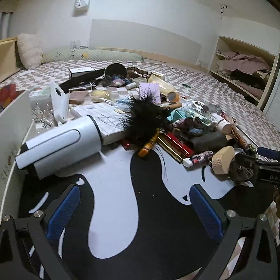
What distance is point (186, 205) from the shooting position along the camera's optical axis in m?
0.17

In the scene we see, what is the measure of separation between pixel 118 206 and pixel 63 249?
9.6cm

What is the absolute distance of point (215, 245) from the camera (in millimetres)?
122

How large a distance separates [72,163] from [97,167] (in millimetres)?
44

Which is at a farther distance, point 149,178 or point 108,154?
point 108,154

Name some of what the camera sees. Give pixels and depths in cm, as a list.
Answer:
- book [102, 120]: 25.3 cm
- black feather duster [143, 116]: 25.5 cm
- black-and-white mat [113, 193]: 17.4 cm

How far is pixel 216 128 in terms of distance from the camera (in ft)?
1.10

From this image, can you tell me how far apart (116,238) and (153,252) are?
0.164ft

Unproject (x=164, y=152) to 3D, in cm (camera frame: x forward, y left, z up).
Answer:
(26.1, -4.9, -2.4)

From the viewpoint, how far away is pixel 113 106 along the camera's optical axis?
33.8cm

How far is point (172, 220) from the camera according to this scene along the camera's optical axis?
0.507ft

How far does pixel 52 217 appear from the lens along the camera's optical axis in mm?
56

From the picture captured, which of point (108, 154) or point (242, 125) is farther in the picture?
point (242, 125)

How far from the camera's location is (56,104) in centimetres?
27.3

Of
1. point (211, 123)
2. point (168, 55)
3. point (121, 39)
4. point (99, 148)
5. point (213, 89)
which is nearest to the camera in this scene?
point (99, 148)

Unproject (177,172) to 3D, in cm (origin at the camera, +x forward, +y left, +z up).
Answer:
(22.6, -6.8, -5.7)

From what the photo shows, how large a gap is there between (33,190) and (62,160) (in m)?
0.07

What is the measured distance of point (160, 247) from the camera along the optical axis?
0.400 ft
